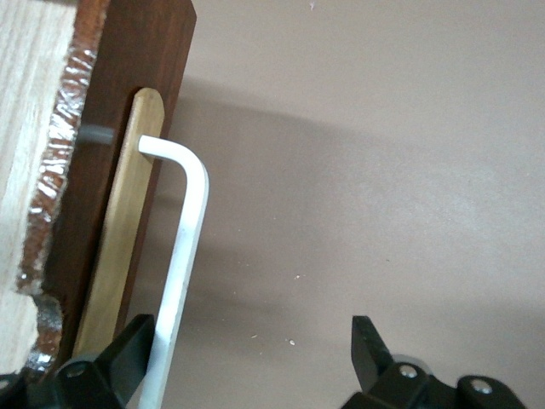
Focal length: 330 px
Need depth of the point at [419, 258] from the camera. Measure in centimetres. about 27.0 centimetres
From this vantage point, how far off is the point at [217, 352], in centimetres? about 27.6 centimetres
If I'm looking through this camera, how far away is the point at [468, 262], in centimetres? about 26.8 centimetres
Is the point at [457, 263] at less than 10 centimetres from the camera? no
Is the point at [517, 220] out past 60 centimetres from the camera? no
